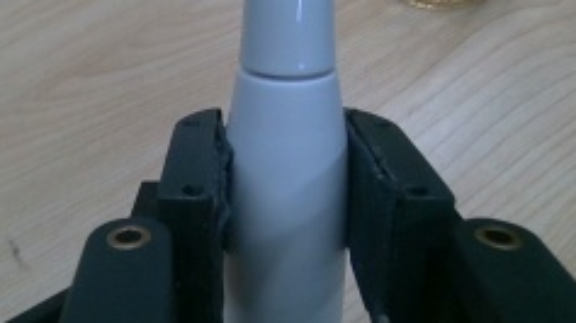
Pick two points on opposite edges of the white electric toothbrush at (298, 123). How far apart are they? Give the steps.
True size ~ 1.9 cm
Endpoints: (229, 123), (343, 123)
Size in the image = 343 - 229 = 114 px
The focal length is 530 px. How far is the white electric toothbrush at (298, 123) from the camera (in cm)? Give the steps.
Distance from the camera = focal length * true size / size in the image = 530 * 1.9 / 114 = 8.8 cm
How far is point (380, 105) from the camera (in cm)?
24.6
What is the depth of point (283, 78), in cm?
8.4
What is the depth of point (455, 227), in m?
0.073
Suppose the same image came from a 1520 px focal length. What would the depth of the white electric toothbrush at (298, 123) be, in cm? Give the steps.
Distance from the camera = focal length * true size / size in the image = 1520 * 1.9 / 114 = 25.3 cm
